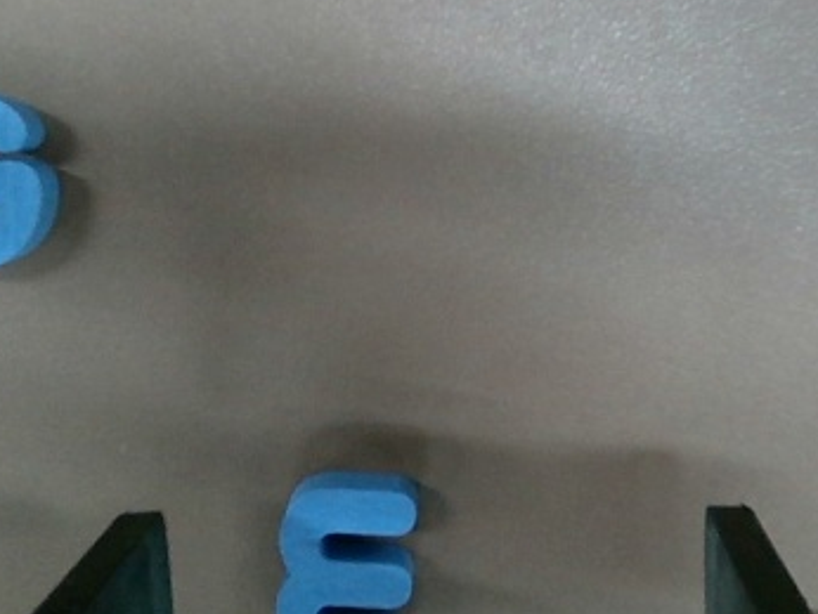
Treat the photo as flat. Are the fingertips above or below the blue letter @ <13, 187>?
below
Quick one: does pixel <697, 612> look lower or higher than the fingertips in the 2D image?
lower
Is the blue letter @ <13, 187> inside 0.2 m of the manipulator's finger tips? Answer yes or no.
yes
